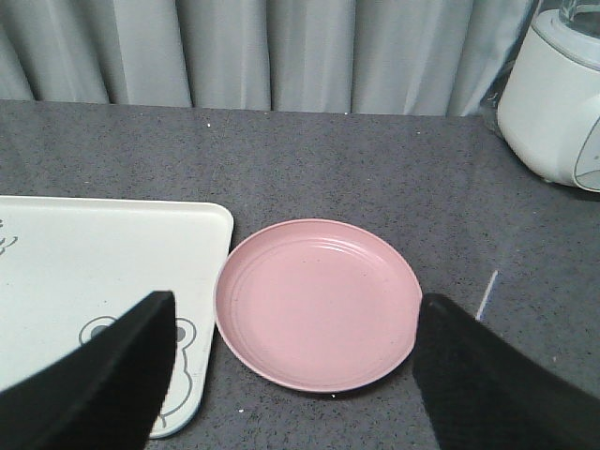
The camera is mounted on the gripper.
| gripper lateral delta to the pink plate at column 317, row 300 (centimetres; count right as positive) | 2.2 |
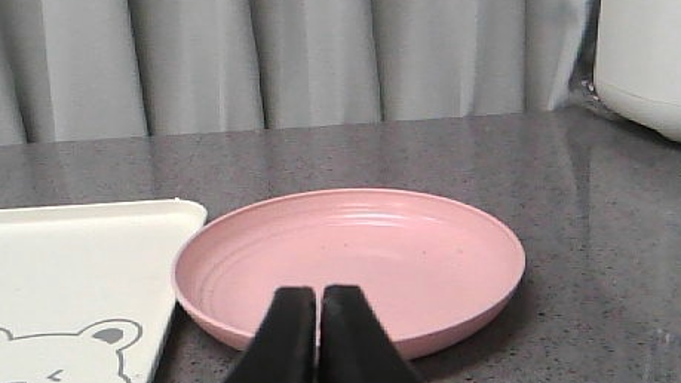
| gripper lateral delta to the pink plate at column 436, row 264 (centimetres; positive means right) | 7.5 |
